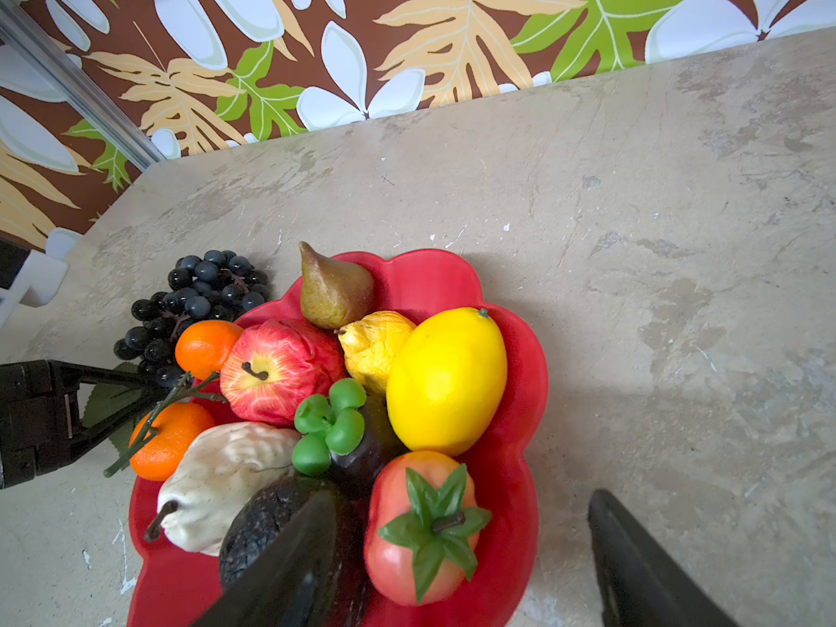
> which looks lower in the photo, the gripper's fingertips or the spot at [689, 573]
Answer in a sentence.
In the photo, the spot at [689, 573] appears lower than the gripper's fingertips.
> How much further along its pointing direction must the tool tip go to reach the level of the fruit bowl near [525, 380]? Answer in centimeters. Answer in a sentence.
Depth-wise, along the approach, the fruit bowl near [525, 380] lies in front of the fingers by 9.2 centimeters.
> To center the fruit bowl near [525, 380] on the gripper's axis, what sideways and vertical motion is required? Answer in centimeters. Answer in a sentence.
In the end effector's frame, pointing the fingers straight at the fruit bowl near [525, 380] calls for a shift of 3.8 centimeters to the right and 2.8 centimeters down.
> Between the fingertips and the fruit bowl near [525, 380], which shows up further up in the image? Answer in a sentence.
In the image, the fruit bowl near [525, 380] appears further up.
